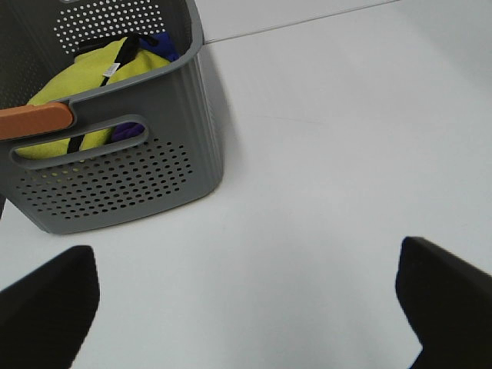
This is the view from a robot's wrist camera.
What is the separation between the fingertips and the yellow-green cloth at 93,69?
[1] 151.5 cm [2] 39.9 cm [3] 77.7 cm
[2] 39.9 cm
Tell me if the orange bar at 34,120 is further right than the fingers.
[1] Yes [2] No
[2] No
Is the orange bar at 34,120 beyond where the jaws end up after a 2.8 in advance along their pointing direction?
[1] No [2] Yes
[2] Yes
